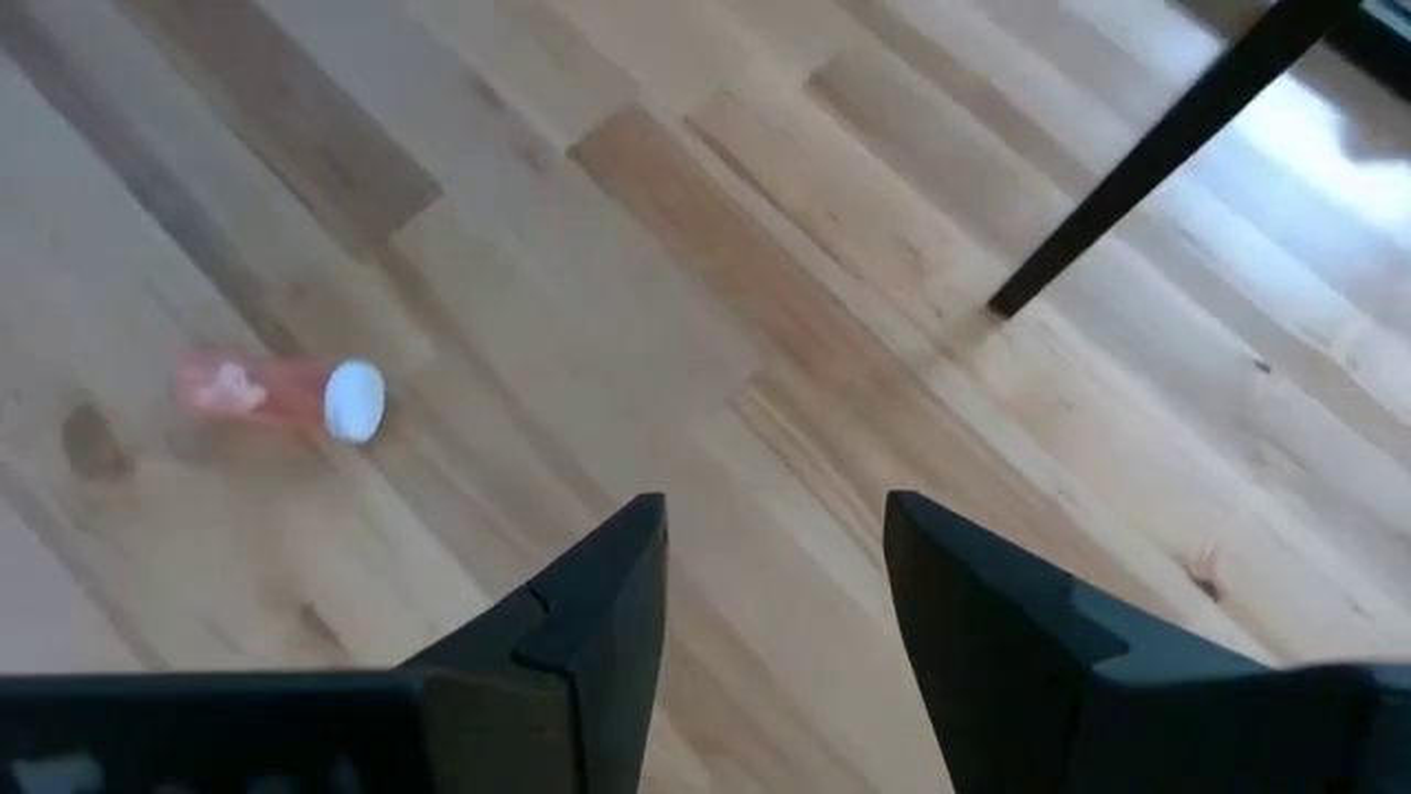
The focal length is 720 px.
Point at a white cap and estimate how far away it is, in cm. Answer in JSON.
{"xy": [356, 393], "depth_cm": 24.1}
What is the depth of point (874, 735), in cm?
23.6
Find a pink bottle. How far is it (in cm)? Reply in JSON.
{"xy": [276, 393], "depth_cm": 25.6}
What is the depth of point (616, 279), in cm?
27.3
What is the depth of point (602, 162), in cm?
28.5
